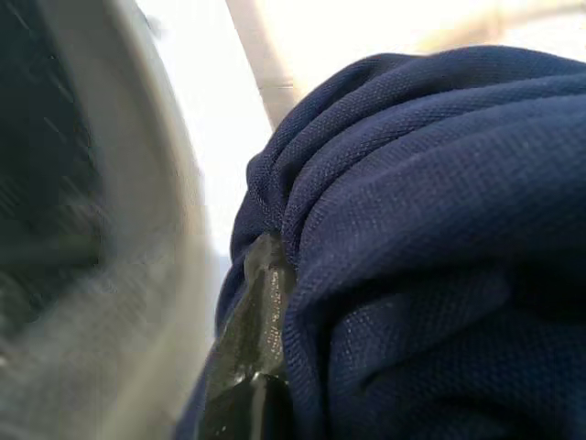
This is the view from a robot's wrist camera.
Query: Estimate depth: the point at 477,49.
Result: 74 millimetres
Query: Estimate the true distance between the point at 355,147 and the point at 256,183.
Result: 38 millimetres
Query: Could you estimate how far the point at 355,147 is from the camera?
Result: 64 millimetres
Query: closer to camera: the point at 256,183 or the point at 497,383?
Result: The point at 497,383
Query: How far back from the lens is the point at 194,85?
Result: 259 millimetres
